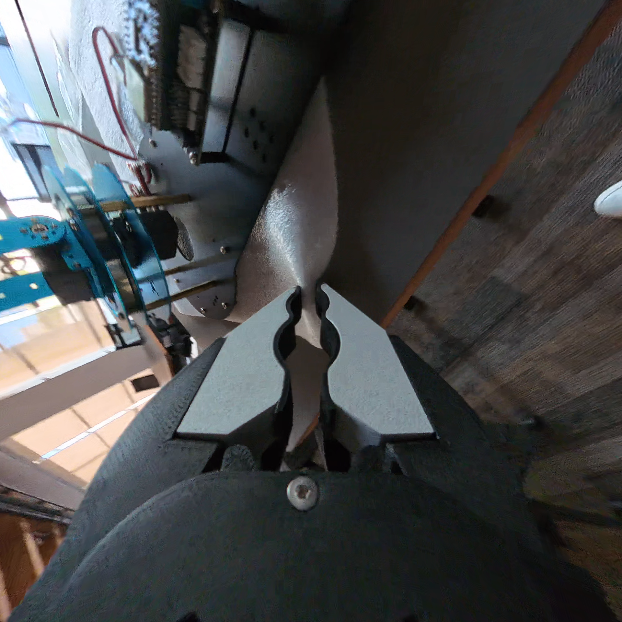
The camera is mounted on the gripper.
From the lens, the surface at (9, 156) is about 250.4 cm away.
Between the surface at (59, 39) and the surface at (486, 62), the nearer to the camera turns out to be the surface at (486, 62).
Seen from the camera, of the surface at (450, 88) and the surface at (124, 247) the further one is the surface at (124, 247).
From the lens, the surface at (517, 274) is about 94.8 cm away.
